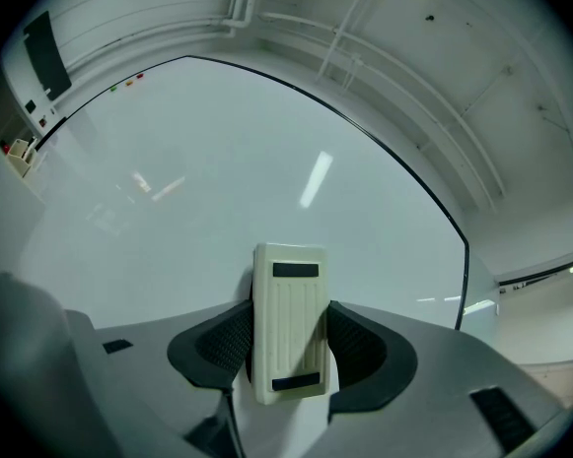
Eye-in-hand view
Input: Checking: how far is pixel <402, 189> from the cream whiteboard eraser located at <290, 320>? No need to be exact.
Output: approximately 26 centimeters
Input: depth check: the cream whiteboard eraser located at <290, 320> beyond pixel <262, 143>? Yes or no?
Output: no
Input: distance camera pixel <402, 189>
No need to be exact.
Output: approximately 21 centimeters
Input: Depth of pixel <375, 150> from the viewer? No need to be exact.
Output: approximately 24 centimeters
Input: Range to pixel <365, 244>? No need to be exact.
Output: approximately 15 centimeters
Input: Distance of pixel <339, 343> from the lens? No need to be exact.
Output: approximately 7 centimeters
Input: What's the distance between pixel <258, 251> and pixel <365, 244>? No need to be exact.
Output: approximately 12 centimeters
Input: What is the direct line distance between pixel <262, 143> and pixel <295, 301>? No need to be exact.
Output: approximately 19 centimeters
